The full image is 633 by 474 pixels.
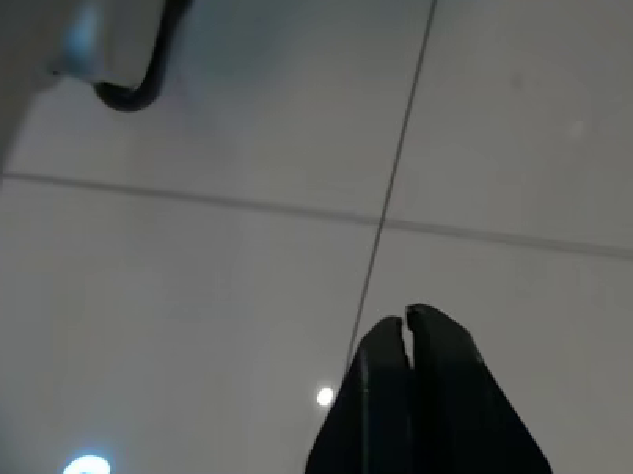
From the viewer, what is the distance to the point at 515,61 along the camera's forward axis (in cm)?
61.7

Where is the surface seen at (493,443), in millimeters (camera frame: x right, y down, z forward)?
(20, 23, 70)

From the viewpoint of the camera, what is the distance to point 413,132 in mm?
635

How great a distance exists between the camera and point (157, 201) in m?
0.645

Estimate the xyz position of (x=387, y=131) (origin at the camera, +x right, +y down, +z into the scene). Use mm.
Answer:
(71, -105, 631)

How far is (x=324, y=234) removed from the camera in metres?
0.667

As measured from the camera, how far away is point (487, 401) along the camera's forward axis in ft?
0.247

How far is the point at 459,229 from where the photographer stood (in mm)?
681

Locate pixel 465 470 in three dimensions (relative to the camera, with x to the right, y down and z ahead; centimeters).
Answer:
(1.6, 2.5, 6.6)

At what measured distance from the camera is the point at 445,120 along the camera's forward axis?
633 mm

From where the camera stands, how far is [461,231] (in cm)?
68.3

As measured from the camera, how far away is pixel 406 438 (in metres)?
0.072
